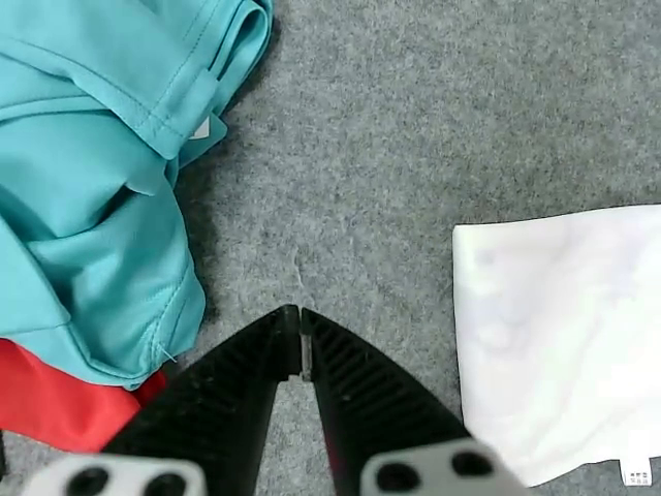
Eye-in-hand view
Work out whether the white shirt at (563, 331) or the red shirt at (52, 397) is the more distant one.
Comparing how far the white shirt at (563, 331) and the red shirt at (52, 397) are from the camera, the farther is the white shirt.
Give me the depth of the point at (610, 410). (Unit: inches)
The point at (610, 410) lies at roughly 10.9 inches from the camera.
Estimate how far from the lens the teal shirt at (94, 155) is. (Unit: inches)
Relative to the camera, the teal shirt at (94, 155) sits at a depth of 7.1 inches.
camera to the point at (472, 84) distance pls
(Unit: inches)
The estimated depth of the point at (472, 84) from the camera is 10.2 inches.
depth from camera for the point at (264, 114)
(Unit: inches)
The point at (264, 114) appears at a camera distance of 9.9 inches.
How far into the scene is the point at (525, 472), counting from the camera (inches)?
From the look of it, the point at (525, 472) is 10.9 inches from the camera.
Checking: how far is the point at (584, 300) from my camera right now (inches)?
The point at (584, 300) has a depth from the camera of 10.7 inches.
